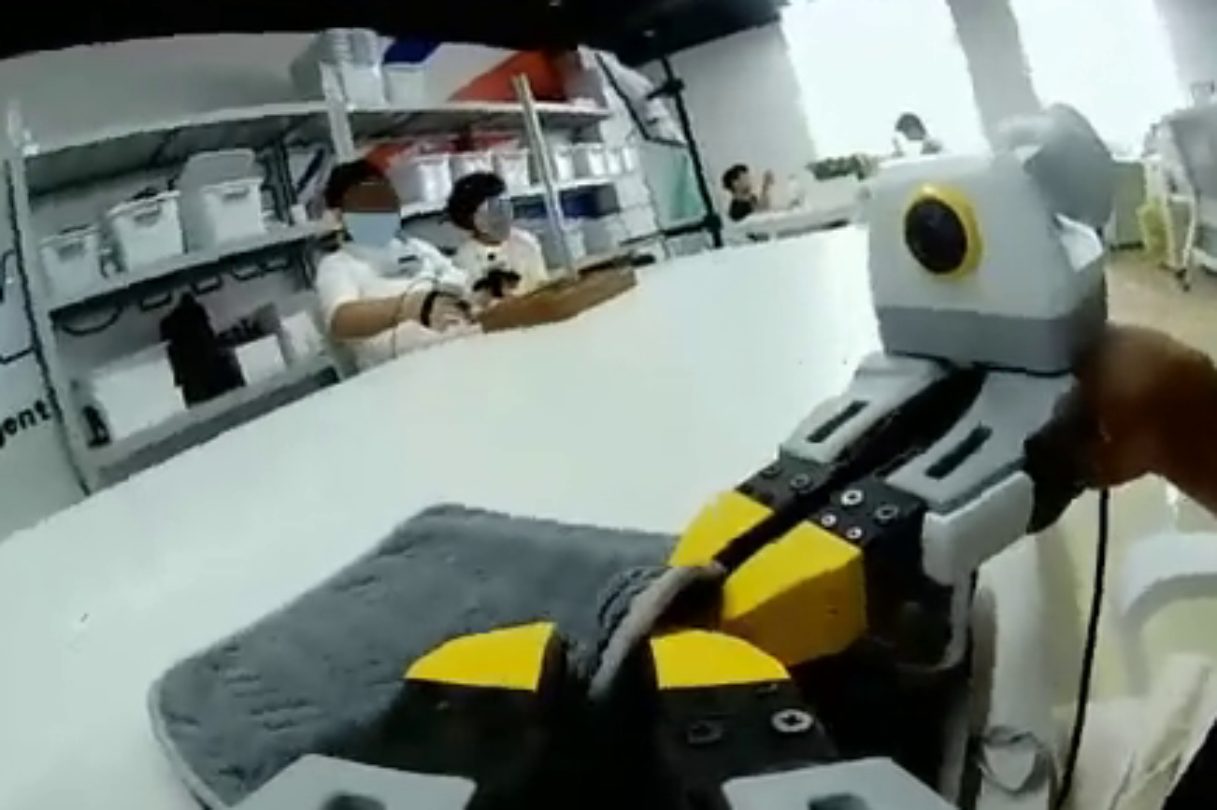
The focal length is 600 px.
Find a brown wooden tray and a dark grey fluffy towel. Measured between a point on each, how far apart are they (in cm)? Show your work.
Brown wooden tray: at (556, 301), depth ≈ 125.6 cm
Dark grey fluffy towel: at (301, 679), depth ≈ 22.9 cm
Offset in the image plane ≈ 29.1 cm
Depth offset = 125.6 - 22.9 = 102.7 cm
Total distance = sqrt(offset in the image plane^2 + depth offset^2) = sqrt(29.1^2 + 102.7^2) = 106.7 cm
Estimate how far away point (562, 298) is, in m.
1.261
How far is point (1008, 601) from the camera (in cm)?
19.2
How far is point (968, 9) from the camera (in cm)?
418.9
